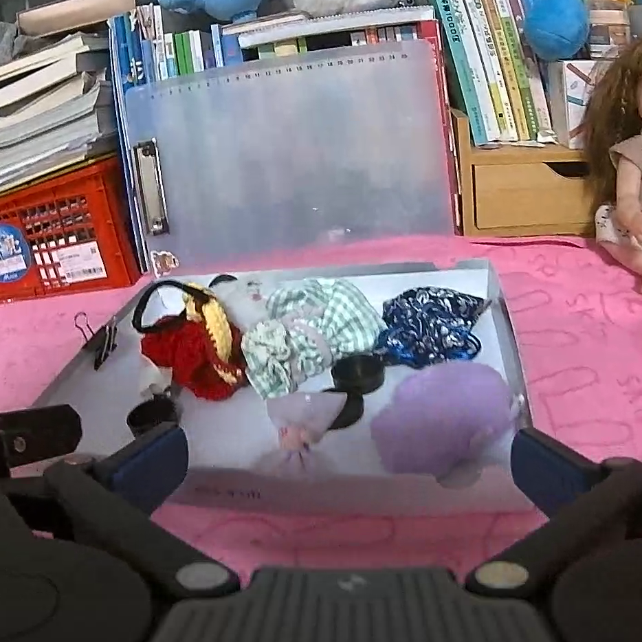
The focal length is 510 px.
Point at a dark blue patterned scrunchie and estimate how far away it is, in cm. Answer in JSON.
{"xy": [430, 322], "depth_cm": 33.2}
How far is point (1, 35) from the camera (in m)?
0.448
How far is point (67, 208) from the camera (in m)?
0.506
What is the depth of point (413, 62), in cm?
45.8
